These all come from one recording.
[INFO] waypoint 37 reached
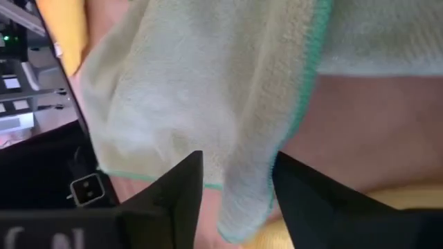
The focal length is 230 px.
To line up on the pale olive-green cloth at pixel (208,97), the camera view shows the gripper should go up.
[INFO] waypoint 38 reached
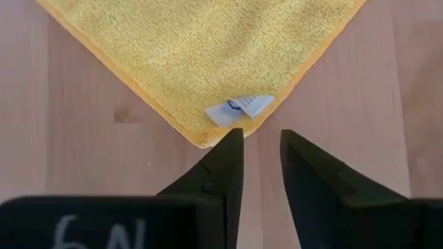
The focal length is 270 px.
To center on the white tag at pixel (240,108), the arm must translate left.
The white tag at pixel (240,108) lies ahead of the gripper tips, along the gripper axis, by 65mm.
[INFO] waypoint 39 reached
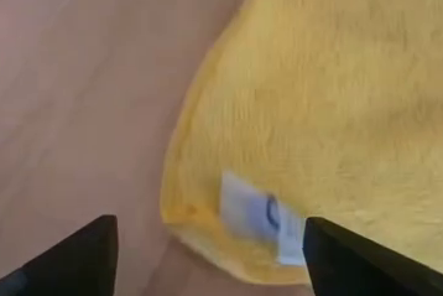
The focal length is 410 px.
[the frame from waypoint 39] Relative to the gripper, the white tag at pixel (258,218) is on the right.
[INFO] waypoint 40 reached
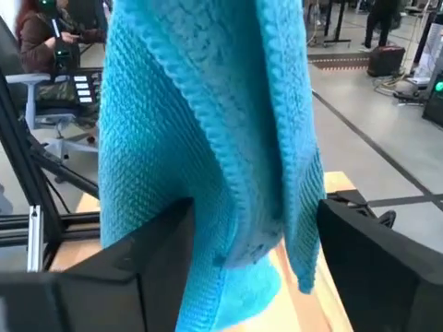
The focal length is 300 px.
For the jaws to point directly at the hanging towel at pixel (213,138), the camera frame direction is up.
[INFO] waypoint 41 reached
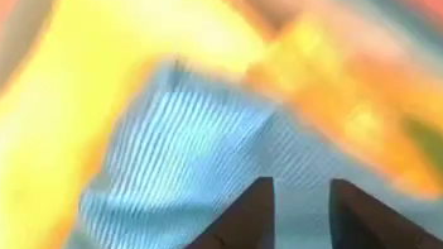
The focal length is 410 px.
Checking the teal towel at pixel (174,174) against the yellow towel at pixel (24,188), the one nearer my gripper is the teal towel.
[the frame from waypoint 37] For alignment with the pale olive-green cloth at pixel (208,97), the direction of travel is left.
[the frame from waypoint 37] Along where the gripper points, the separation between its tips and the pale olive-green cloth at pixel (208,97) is 53mm.
